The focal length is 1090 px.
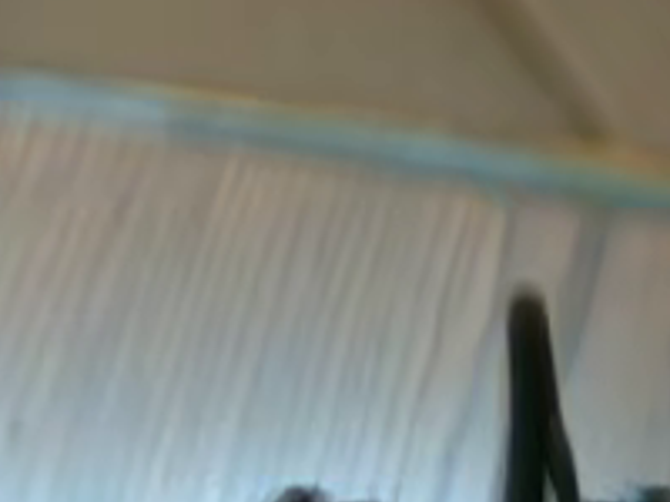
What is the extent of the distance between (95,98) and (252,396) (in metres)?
0.104

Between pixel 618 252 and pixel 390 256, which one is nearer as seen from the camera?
pixel 618 252

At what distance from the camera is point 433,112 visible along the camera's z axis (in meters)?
0.239

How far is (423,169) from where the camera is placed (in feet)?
0.864

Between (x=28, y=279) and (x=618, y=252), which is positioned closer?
(x=618, y=252)

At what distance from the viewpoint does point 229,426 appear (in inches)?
10.65

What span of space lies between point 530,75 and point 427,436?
88mm

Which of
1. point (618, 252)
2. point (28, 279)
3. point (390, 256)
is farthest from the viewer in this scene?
point (28, 279)

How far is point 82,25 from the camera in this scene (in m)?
0.269

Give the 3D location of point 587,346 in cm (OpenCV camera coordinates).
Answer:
(5.5, 2.1, 23.3)

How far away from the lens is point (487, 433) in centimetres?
23.9

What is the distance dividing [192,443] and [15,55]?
0.122 m

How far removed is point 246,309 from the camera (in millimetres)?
278

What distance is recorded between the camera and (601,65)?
183 millimetres

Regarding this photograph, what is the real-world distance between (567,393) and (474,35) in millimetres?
85

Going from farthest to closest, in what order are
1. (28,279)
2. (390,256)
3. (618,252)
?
(28,279) > (390,256) > (618,252)

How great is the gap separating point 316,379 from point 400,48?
0.089m

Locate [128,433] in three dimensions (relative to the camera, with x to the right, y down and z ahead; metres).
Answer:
(-0.050, 0.045, 0.284)

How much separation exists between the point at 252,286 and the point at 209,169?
37 mm

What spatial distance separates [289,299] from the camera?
0.272 m

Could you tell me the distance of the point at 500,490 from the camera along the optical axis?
0.234 metres

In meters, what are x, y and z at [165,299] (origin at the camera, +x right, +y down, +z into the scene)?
(-0.042, 0.012, 0.290)
